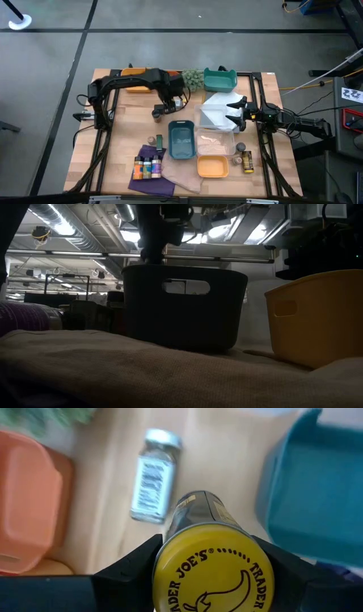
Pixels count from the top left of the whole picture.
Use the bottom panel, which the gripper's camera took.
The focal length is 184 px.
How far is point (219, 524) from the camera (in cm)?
7.0
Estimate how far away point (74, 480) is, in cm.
25.5
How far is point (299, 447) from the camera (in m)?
0.240
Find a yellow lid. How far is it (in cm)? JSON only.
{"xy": [212, 566], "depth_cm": 6.6}
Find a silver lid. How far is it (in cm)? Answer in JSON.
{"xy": [163, 437], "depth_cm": 20.4}
